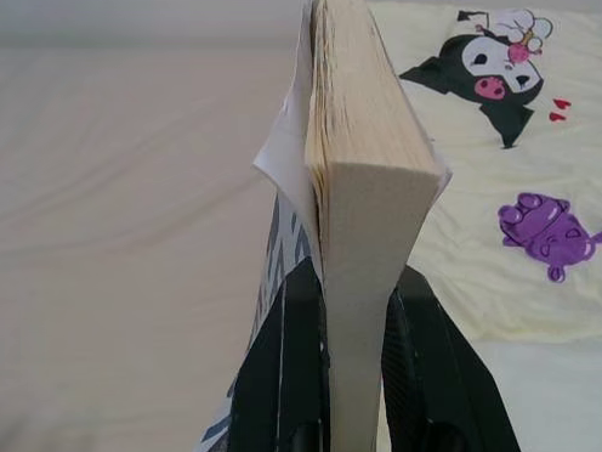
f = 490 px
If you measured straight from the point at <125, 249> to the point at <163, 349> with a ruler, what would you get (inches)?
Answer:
6.0
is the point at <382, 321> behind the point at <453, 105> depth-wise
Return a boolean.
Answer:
false
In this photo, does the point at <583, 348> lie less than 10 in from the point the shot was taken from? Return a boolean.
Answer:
false
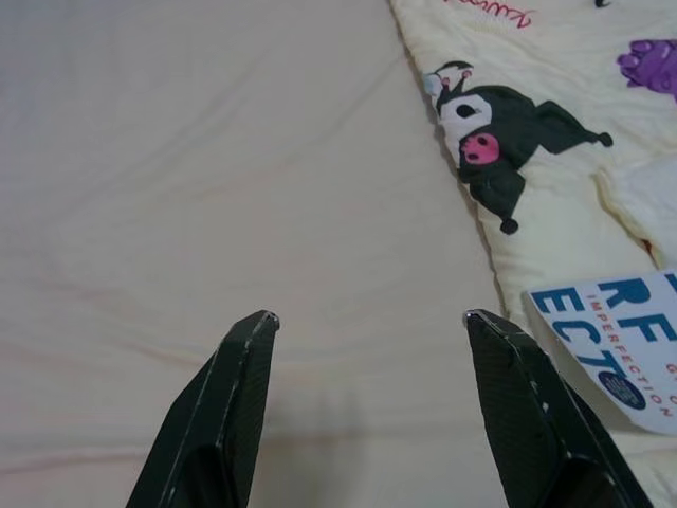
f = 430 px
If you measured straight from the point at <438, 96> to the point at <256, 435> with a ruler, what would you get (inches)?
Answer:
20.9
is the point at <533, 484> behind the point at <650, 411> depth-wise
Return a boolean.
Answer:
false
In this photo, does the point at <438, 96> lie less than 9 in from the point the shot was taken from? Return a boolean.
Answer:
false
